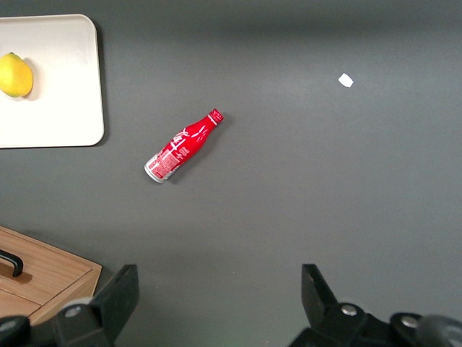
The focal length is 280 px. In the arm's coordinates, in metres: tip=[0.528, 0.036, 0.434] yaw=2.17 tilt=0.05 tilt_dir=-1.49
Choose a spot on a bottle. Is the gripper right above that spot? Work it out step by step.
Bottle: pixel (188, 141)
Going straight down, the gripper lands at: (239, 177)
Gap right in the picture: about -0.098 m
Gap up in the picture: about 0.077 m
Picture right, in the arm's axes = (cos(yaw), sin(yaw)) = (cos(2.17), sin(2.17)) = (-0.564, 0.826)
Picture up, in the arm's axes = (-sin(yaw), cos(yaw)) = (-0.826, -0.564)
Move = gap right * picture right + gap up * picture up = -0.098 * (-0.564, 0.826) + 0.077 * (-0.826, -0.564) = (-0.008, -0.124) m
Target = tip + move = (0.528, 0.036) + (-0.008, -0.124) = (0.520, -0.088) m
Distance to move = sqrt((-0.008)^2 + (-0.124)^2) = 0.124 m
Lined up (within 0.02 m)? 0.124 >= 0.02, so no
